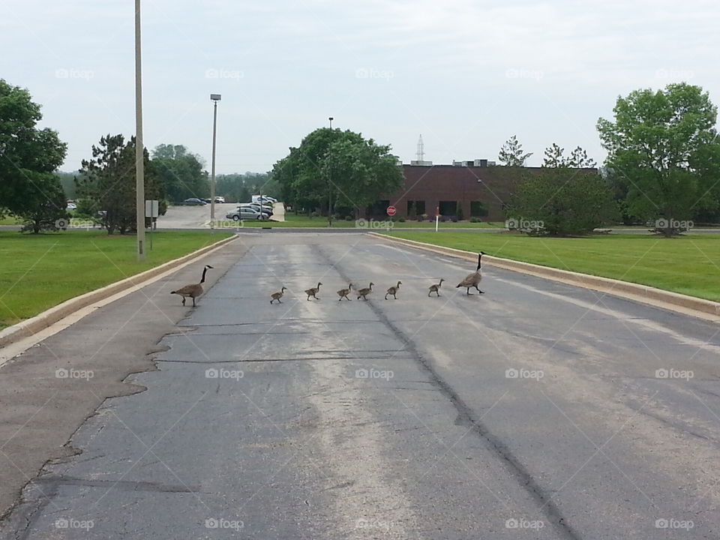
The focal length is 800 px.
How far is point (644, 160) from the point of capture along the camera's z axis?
68.3m

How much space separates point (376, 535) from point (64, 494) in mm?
2288

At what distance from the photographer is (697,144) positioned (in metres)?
67.8

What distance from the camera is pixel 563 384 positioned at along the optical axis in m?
9.12

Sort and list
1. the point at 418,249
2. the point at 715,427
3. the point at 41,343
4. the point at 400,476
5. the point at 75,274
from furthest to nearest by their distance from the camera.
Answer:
the point at 418,249 > the point at 75,274 > the point at 41,343 > the point at 715,427 > the point at 400,476

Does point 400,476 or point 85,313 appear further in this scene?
point 85,313

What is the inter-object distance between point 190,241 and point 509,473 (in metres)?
43.0

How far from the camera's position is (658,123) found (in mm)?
70562

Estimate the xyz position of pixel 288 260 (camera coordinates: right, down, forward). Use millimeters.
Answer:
(-2883, -377, 32094)

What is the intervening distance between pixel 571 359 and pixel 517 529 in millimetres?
6029

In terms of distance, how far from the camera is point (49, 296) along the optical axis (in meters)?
16.6

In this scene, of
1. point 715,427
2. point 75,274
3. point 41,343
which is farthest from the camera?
point 75,274

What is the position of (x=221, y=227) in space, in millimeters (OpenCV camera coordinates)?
(-13450, -4119, 77500)

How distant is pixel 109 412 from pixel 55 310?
7.14 meters

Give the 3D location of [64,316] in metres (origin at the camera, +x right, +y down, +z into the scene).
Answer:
(-5.46, 0.85, 14.72)

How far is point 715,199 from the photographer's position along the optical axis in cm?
7731

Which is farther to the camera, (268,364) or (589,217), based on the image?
(589,217)

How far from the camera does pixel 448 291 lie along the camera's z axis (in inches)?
781

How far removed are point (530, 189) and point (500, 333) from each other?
51.1 meters

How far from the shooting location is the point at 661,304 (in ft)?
55.6

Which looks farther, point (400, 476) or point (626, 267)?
point (626, 267)

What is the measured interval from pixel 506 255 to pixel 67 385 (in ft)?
86.8

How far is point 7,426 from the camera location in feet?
23.9
